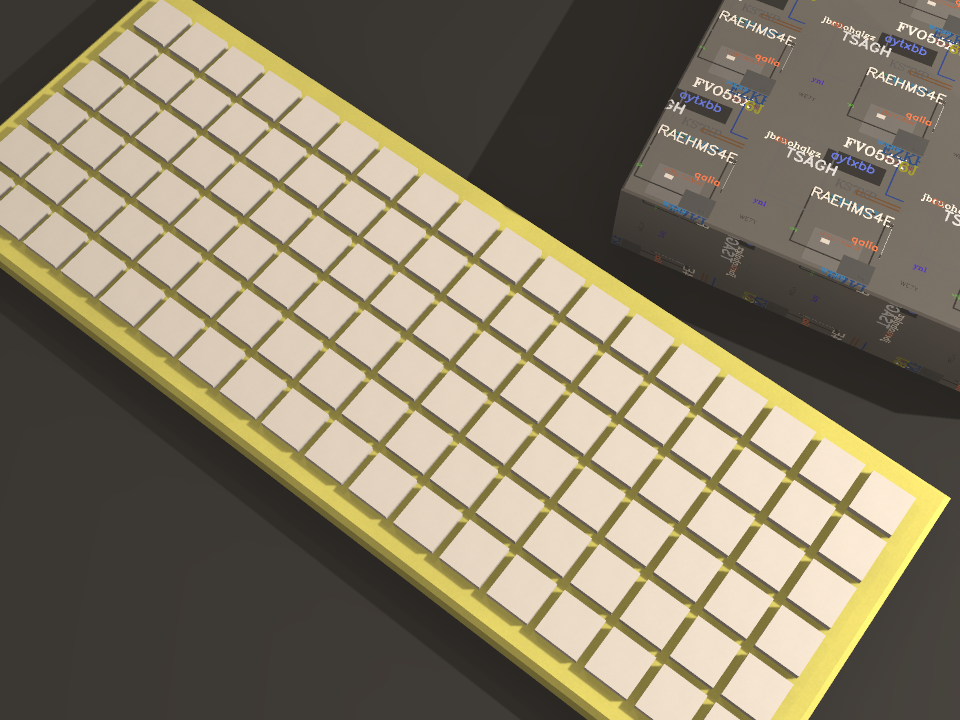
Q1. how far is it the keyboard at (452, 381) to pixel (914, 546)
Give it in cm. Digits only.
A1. 16.1

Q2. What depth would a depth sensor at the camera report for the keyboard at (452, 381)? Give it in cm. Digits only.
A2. 43.5

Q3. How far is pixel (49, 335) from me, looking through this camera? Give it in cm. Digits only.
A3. 46.1

